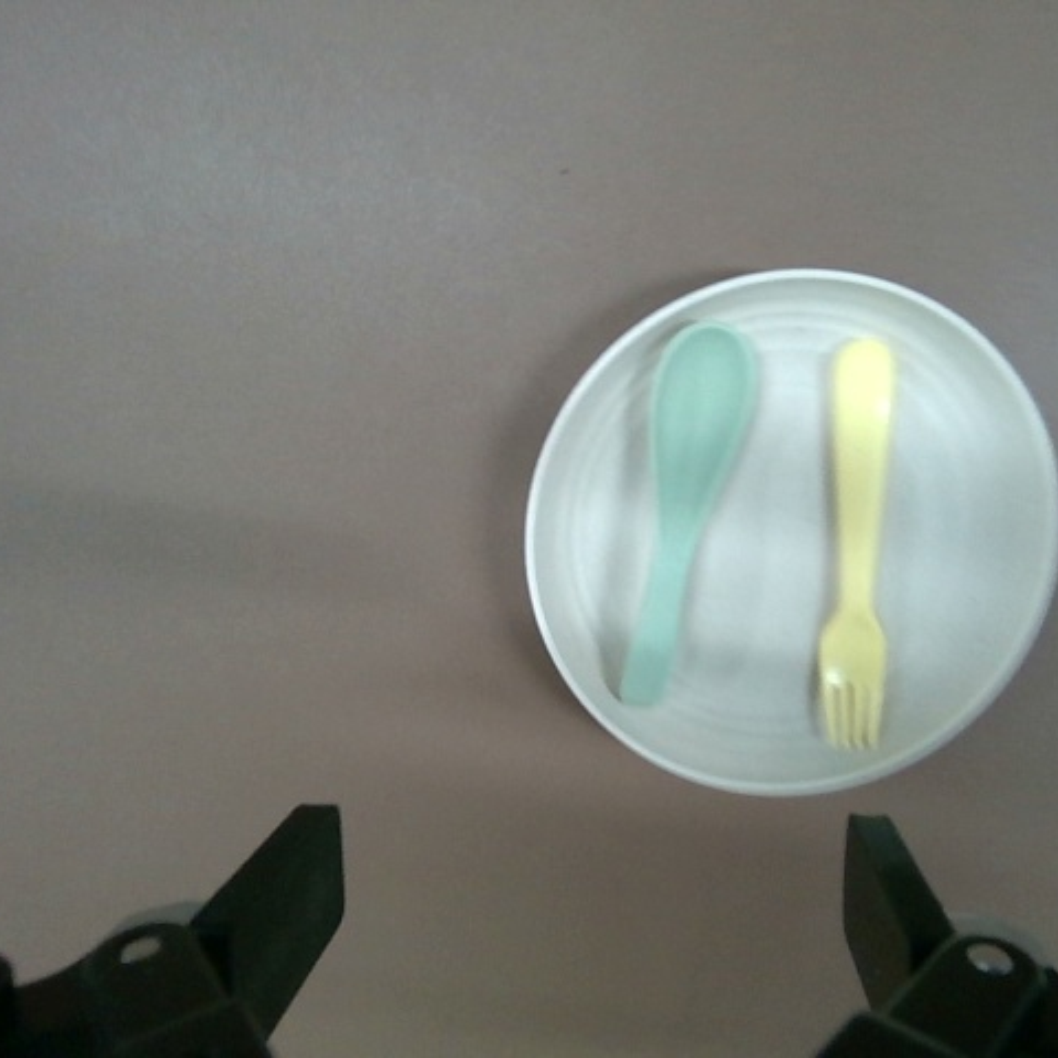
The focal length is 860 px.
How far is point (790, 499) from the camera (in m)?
0.335
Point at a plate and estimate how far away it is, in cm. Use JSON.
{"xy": [984, 505], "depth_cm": 33.8}
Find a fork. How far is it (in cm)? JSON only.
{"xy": [862, 543], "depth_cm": 33.3}
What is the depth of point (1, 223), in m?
0.292
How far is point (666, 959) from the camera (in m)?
0.382
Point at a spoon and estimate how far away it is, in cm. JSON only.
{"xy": [686, 497], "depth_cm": 32.2}
